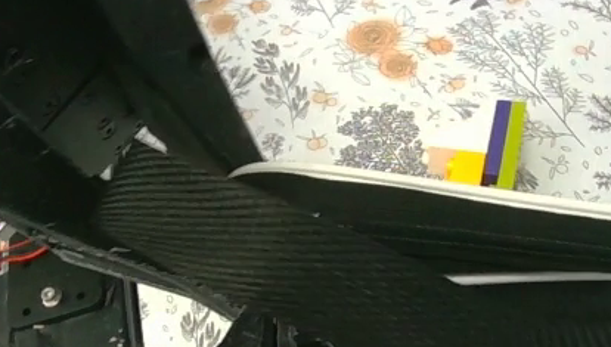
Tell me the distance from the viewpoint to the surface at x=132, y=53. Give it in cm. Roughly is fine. Roughly 15 cm from the viewpoint.
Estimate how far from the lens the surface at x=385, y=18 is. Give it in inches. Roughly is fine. The depth is 22 in.
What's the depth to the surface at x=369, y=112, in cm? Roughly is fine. Approximately 50 cm.
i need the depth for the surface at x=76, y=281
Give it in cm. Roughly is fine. The camera is 44 cm from the surface at x=76, y=281.
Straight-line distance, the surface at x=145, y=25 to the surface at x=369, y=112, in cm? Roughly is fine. My estimate is 36 cm.
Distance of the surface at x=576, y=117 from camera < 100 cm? Yes.
